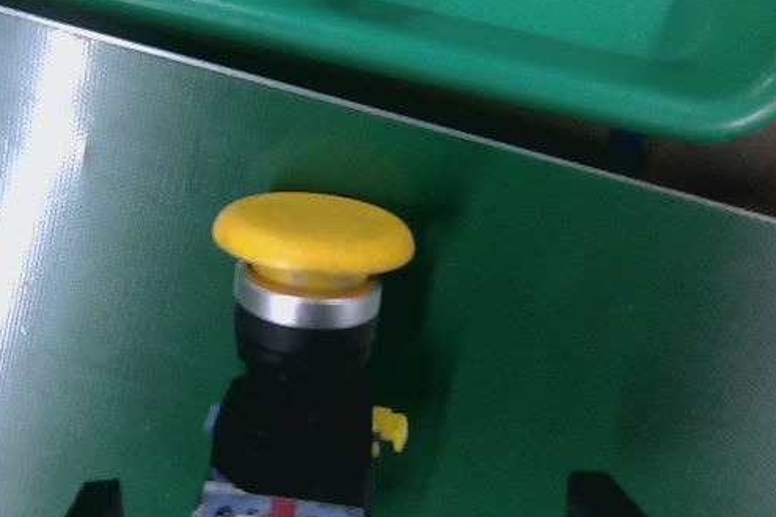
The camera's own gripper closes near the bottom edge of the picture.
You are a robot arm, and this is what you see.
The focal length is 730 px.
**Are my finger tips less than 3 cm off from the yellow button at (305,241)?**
no

